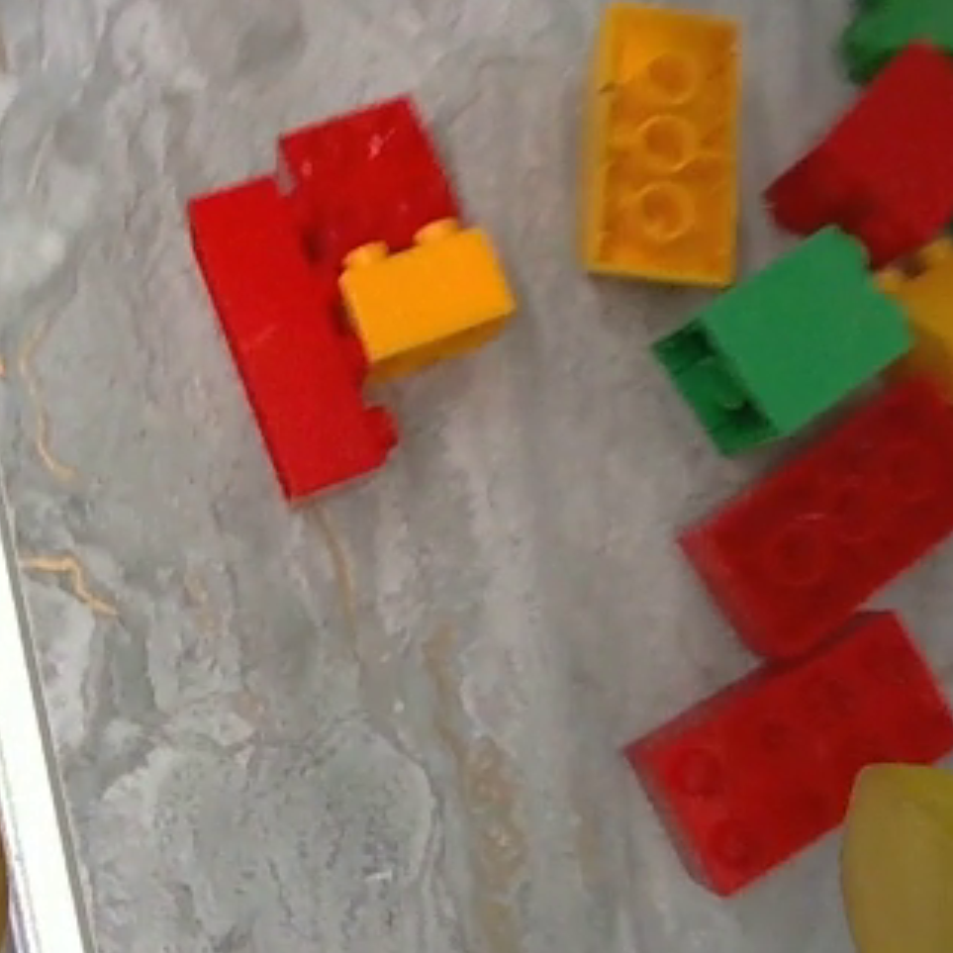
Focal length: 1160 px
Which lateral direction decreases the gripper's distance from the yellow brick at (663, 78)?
Right.
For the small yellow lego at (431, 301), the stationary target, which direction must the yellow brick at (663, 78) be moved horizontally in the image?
Left.
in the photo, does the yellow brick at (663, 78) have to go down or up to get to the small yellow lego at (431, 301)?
Down.
